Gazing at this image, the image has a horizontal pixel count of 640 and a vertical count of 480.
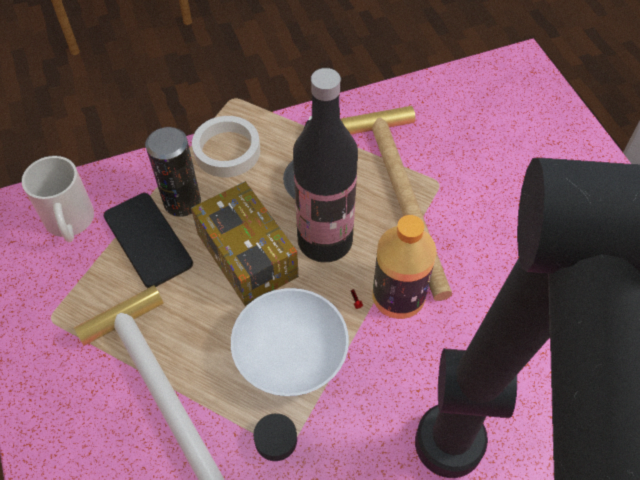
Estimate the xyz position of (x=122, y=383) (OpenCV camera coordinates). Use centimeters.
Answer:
(-24.0, 17.4, 90.6)

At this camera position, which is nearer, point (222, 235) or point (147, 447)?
point (147, 447)

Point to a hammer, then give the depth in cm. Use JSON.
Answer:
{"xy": [152, 374], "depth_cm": 88.4}

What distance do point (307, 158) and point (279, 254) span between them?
147 millimetres

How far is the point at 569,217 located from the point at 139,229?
0.76m

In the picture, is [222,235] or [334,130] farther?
[222,235]

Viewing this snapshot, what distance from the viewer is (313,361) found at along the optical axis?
0.92m

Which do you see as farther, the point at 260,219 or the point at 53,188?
the point at 53,188

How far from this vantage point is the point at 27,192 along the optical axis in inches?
37.58

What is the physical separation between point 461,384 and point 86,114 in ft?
6.17

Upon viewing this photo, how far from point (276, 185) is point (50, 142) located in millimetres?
1376

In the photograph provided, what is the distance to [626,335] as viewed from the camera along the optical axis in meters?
0.36

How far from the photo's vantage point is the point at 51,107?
228.9 centimetres

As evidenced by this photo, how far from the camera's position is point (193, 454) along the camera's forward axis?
2.731 feet

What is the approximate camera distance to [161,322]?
95.0 centimetres

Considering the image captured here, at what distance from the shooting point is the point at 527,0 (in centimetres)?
255.2

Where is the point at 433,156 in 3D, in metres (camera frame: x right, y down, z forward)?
(0.167, -0.123, 1.098)

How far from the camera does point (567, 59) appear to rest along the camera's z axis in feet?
7.86

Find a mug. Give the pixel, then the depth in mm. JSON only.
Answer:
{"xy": [63, 205], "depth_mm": 969}
